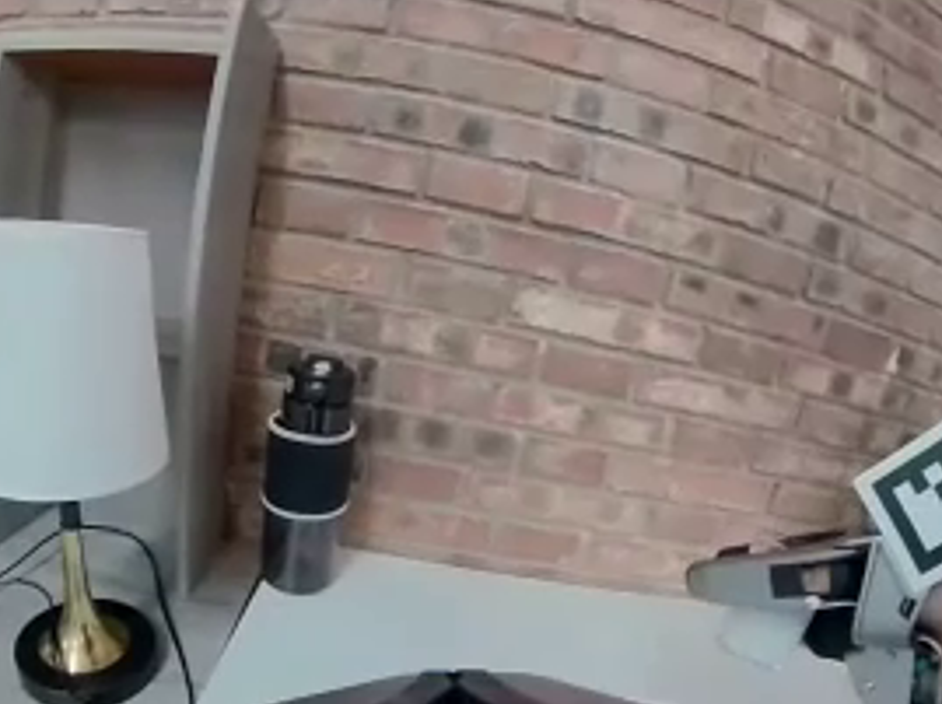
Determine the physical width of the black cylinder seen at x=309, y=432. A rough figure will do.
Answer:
I'd say 9 centimeters.
